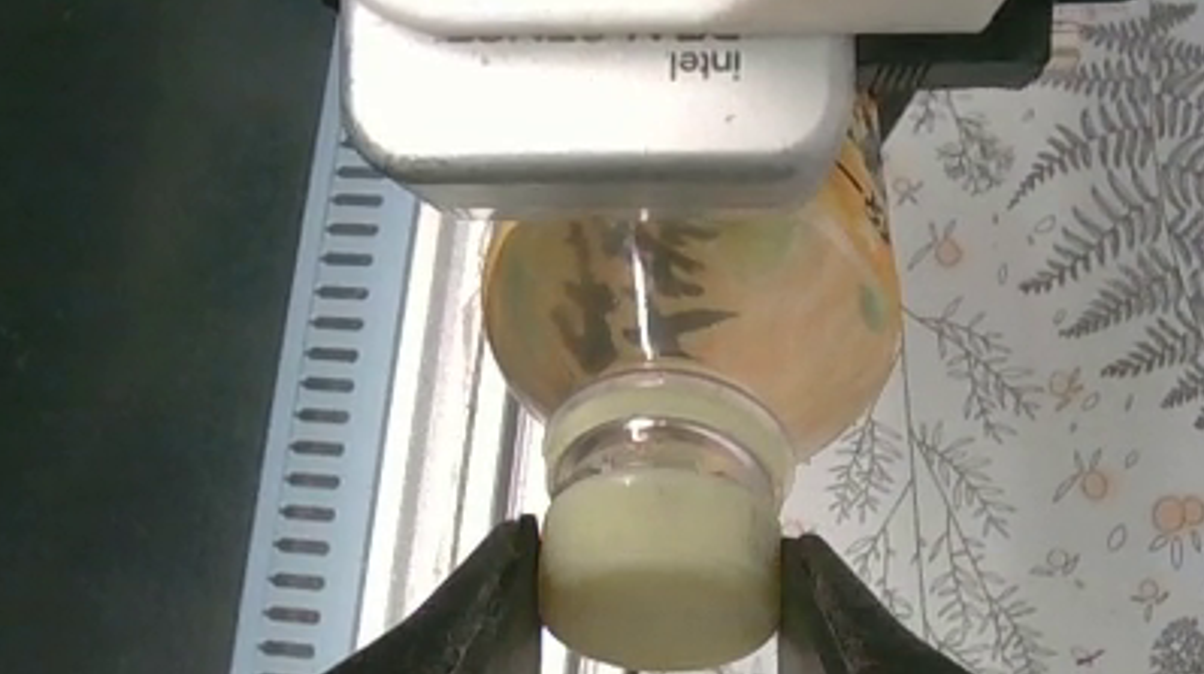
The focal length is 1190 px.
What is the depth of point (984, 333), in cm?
38.8
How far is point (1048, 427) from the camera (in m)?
0.380
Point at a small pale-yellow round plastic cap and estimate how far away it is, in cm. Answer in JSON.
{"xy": [660, 557], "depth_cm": 13.8}
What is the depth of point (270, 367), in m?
0.408
